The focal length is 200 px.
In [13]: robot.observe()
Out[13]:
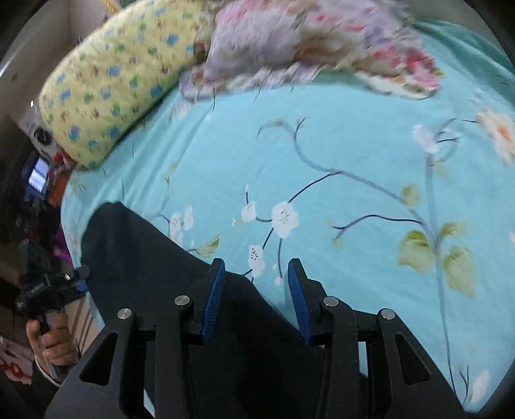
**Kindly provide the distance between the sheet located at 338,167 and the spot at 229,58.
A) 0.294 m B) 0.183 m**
A)

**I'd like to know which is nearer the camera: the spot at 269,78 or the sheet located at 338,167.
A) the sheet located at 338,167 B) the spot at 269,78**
A)

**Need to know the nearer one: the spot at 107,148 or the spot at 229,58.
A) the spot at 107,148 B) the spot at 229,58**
B)

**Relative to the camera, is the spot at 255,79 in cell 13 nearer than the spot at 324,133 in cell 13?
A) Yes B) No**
B)

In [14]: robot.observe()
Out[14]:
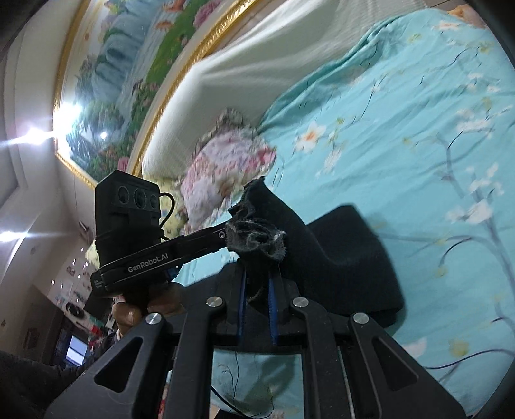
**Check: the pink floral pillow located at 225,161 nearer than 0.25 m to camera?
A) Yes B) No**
B)

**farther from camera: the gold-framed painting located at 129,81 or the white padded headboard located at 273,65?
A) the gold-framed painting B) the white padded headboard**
A)

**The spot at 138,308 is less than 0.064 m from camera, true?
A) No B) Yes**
A)

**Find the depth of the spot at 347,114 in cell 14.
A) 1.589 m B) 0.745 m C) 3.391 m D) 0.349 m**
D)

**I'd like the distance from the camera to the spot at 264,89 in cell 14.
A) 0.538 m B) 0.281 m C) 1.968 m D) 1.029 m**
A)

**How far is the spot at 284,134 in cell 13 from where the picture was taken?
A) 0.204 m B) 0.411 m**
A)

